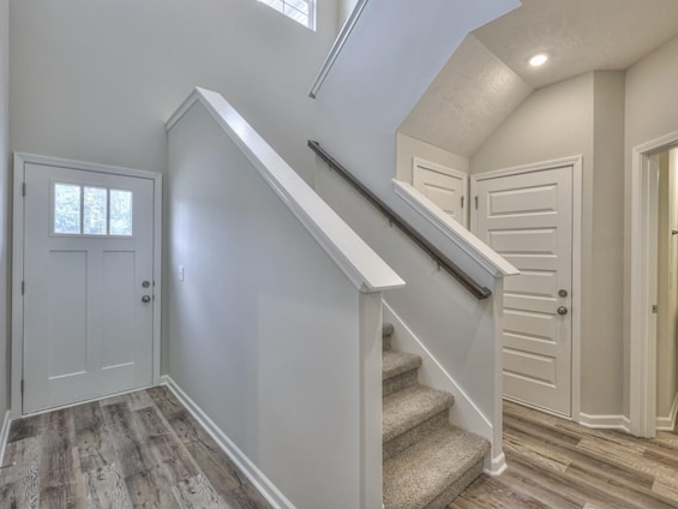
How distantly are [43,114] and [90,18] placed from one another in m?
0.89

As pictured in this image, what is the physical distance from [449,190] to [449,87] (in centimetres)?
85

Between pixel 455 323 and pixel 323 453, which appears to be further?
pixel 455 323

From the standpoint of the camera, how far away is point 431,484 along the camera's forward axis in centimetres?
157

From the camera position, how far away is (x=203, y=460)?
2.03 m

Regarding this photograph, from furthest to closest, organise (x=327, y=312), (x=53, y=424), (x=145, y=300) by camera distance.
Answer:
(x=145, y=300)
(x=53, y=424)
(x=327, y=312)

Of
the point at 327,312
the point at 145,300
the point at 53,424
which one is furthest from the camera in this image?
the point at 145,300

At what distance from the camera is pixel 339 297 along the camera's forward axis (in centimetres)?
130

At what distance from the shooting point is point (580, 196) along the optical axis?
2.46 meters

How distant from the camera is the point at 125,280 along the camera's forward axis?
9.75 ft

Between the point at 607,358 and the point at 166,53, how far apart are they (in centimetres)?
440

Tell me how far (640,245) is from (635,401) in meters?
1.08

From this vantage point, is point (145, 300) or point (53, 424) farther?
point (145, 300)

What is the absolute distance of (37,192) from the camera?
2617 mm

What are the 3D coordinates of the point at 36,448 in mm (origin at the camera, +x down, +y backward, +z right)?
(1204, -2192, -1873)

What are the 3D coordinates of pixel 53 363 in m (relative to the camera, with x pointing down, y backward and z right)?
(0.83, -2.70, -2.18)

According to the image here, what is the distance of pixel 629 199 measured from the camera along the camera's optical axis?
2315 millimetres

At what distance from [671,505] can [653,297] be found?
4.21 ft

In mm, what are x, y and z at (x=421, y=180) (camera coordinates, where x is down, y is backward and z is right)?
(-574, -2608, 649)

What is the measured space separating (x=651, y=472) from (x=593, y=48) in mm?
2627

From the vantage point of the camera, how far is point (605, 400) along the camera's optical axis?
239 cm

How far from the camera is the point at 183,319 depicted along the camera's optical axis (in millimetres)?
2794
